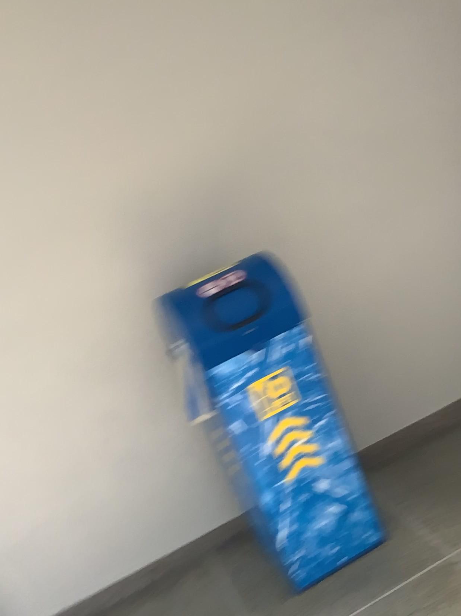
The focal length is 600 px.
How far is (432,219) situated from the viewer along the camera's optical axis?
2579mm

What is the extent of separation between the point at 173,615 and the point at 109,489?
1.67ft

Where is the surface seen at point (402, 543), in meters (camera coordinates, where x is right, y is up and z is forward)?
(0.59, -0.80, 2.03)

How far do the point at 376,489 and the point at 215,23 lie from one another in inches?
74.0

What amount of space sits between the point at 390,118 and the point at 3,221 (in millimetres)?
1571

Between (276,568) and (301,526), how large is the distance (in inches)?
10.7

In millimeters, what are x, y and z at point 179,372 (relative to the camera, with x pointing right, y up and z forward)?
(-197, -247, 2271)

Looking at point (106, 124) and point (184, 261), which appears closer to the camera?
point (106, 124)

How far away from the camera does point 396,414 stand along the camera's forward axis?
2619 mm

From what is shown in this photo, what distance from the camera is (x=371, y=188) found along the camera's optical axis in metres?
2.48

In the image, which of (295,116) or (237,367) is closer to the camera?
(237,367)

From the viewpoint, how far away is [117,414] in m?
2.27

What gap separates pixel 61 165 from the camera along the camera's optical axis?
2118mm

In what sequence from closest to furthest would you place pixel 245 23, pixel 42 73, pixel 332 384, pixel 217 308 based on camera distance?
pixel 217 308, pixel 42 73, pixel 245 23, pixel 332 384

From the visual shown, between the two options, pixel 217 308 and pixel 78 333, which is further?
pixel 78 333

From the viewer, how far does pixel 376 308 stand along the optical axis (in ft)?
8.34

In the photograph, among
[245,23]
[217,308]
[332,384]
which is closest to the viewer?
[217,308]

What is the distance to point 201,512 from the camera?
2408 mm

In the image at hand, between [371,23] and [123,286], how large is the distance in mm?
1424

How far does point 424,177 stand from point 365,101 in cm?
41

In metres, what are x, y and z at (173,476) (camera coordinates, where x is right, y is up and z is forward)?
(-0.23, -0.67, 2.36)

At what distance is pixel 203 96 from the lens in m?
2.24

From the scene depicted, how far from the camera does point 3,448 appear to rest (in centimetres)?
216
